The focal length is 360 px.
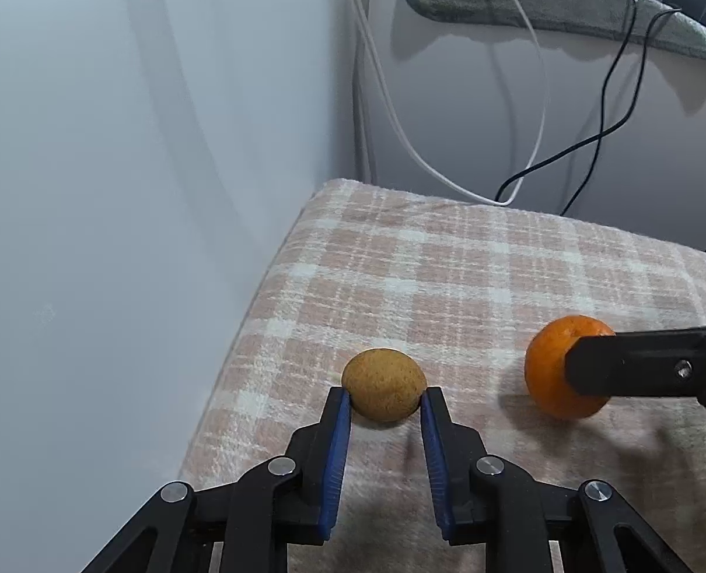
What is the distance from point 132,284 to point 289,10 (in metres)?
0.167

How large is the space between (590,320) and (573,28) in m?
0.290

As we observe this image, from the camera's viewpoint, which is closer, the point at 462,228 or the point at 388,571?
the point at 388,571

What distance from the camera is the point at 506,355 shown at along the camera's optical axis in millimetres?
144

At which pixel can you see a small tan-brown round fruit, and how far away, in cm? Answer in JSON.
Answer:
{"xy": [383, 385], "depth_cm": 11.4}

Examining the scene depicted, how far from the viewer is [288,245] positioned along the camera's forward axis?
198 mm

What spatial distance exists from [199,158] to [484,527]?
5.62 inches

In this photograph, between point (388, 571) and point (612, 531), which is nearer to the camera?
point (612, 531)

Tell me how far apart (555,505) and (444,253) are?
0.482 ft

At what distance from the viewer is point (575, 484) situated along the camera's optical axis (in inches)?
3.97

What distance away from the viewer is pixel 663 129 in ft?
0.804

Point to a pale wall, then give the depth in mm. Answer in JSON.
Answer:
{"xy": [101, 180], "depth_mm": 76}

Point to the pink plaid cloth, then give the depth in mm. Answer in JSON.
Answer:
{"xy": [450, 267], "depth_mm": 183}

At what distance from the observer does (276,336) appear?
0.157 metres

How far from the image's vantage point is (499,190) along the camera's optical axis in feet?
1.155

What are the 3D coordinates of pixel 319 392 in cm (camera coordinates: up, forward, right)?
(-4.2, 13.8, -1.4)

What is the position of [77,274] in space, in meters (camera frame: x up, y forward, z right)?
(0.004, 0.072, -0.070)

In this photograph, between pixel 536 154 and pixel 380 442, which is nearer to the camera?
pixel 380 442

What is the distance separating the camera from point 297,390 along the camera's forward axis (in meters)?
0.138

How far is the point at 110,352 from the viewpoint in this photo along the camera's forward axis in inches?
3.32
